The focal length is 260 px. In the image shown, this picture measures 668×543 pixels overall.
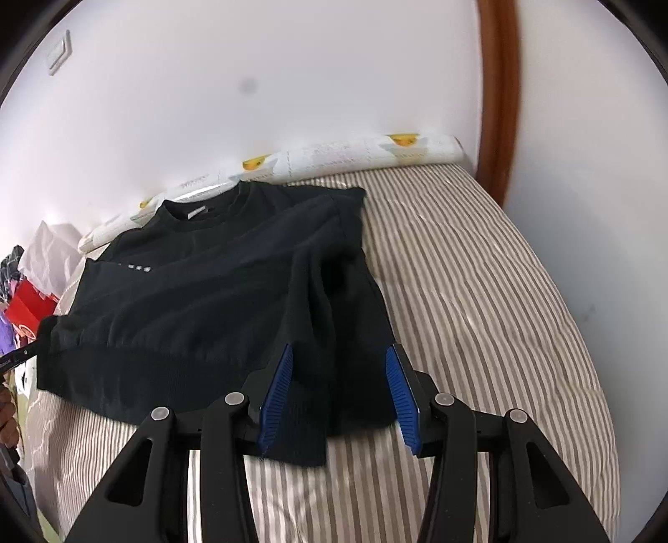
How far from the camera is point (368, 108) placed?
0.360 metres

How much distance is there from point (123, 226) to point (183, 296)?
36.7 centimetres

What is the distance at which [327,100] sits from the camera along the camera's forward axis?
1.130ft

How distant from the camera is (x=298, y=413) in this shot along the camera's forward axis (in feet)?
0.503

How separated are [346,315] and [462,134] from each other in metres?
0.443

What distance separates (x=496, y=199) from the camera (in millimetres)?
446

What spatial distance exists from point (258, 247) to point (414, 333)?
190mm

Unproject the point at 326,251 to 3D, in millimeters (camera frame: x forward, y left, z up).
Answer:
(237, 8, 30)

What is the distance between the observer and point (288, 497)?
13.9 centimetres

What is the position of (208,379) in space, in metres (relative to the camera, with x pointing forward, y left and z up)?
(0.185, 0.106, -0.081)

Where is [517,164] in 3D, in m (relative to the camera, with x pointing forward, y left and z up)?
(0.359, -0.353, 0.229)

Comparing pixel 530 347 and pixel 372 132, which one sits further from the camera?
pixel 372 132

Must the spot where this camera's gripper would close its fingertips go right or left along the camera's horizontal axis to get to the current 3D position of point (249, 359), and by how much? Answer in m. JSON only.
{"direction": "left", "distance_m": 0.071}

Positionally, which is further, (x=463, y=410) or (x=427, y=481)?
(x=427, y=481)

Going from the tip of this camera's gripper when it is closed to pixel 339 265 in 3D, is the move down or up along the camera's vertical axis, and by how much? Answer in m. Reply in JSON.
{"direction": "up", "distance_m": 0.053}

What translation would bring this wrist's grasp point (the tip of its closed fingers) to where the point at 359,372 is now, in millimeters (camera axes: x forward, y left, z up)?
(49, -17, -29)

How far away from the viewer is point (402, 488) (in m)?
0.133

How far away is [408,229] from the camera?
0.294 meters

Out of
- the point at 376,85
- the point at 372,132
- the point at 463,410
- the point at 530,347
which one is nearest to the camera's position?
the point at 463,410

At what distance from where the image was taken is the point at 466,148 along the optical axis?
417 mm

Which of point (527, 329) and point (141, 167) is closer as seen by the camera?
point (527, 329)

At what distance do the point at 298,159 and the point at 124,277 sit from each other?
347 millimetres

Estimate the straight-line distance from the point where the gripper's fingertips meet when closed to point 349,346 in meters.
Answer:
0.064

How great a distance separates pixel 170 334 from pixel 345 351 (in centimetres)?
17.0

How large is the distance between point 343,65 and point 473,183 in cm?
28.4

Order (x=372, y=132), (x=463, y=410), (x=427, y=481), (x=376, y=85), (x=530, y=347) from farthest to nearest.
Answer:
(x=372, y=132)
(x=376, y=85)
(x=530, y=347)
(x=427, y=481)
(x=463, y=410)

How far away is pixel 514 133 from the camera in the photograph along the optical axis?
12.96 inches
